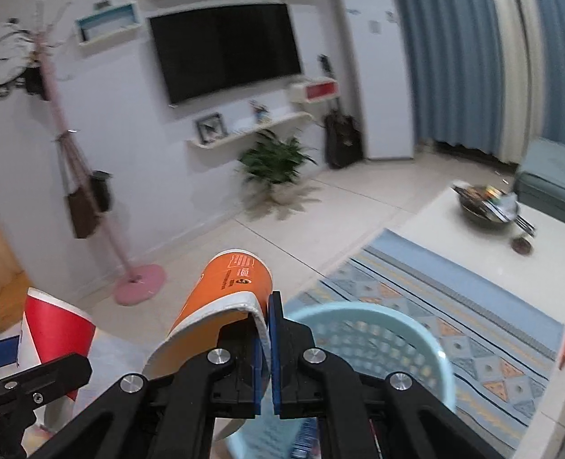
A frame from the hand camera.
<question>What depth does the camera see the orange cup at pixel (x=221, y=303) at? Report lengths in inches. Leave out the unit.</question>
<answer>4.0</answer>
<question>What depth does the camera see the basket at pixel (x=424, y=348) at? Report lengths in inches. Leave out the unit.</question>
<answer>11.5</answer>
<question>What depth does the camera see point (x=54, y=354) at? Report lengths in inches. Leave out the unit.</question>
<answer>3.8</answer>
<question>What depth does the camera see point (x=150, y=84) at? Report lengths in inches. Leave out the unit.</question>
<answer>54.2</answer>
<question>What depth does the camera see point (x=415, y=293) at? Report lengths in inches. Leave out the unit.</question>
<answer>26.0</answer>
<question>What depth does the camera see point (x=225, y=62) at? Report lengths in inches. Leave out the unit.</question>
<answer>60.9</answer>
